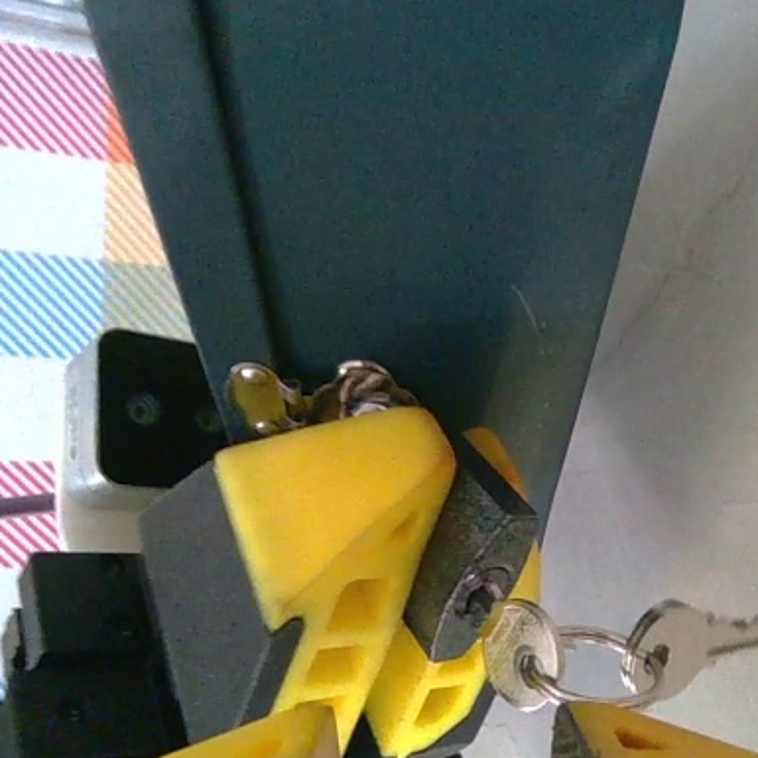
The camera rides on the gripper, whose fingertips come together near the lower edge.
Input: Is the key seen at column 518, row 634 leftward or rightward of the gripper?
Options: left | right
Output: right
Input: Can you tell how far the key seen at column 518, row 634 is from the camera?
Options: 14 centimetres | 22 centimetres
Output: 14 centimetres
